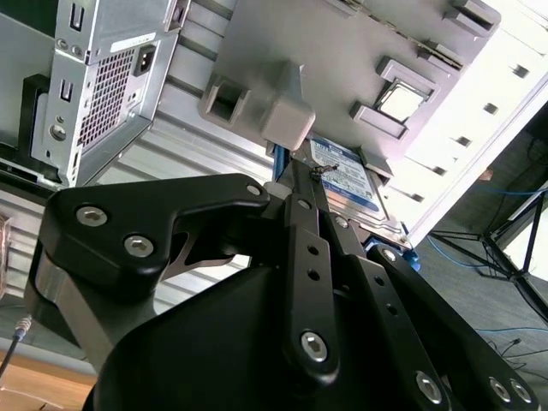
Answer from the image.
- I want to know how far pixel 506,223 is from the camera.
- approximately 1201 millimeters
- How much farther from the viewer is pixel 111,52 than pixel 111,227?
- approximately 114 millimeters
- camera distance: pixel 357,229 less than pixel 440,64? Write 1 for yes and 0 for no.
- 1
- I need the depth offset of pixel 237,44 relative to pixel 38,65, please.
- approximately 131 millimeters
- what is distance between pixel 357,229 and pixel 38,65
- approximately 213 millimeters
